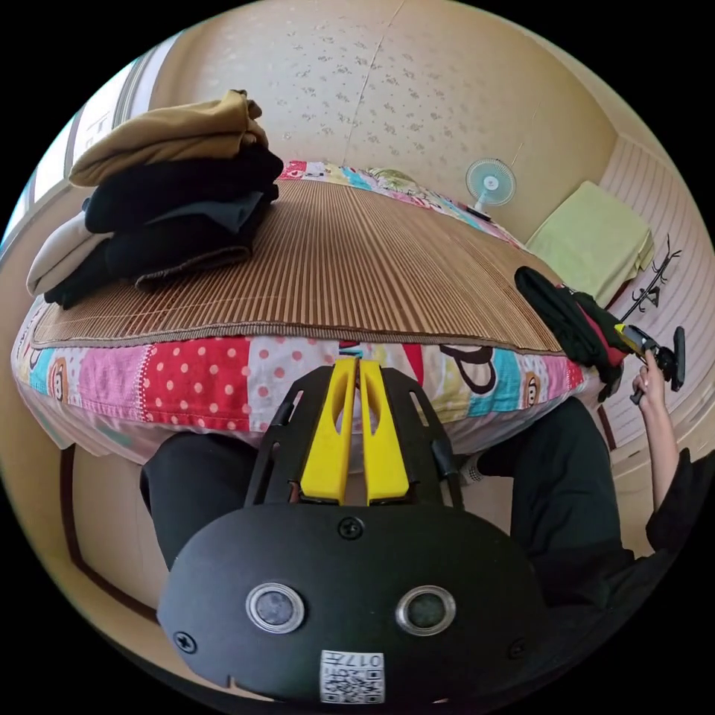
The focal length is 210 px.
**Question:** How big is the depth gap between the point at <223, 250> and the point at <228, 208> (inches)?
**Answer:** Around 1.2 in

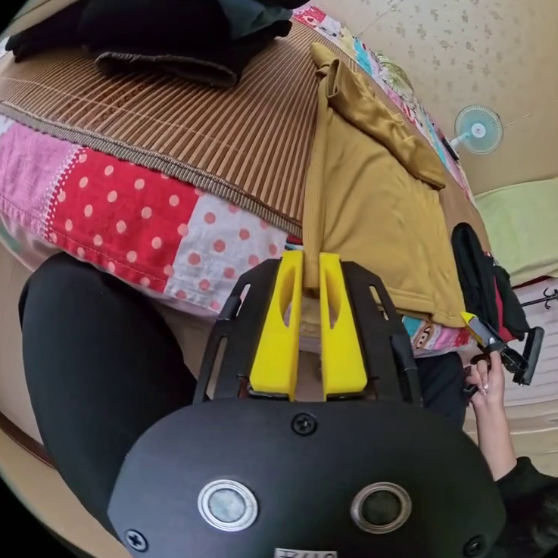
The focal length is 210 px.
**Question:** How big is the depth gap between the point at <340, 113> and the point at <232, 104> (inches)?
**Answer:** Around 3.5 in

